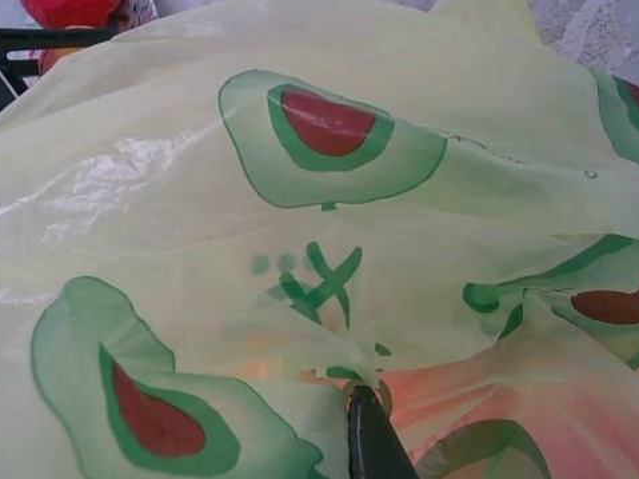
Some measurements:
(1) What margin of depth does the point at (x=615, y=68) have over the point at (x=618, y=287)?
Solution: Approx. 1.3 in
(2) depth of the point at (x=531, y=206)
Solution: Approx. 5.3 in
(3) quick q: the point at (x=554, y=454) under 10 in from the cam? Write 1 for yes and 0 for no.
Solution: 1
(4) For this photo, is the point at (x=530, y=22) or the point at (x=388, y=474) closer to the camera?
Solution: The point at (x=388, y=474)
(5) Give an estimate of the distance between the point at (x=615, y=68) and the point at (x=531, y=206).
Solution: Approx. 3.6 in
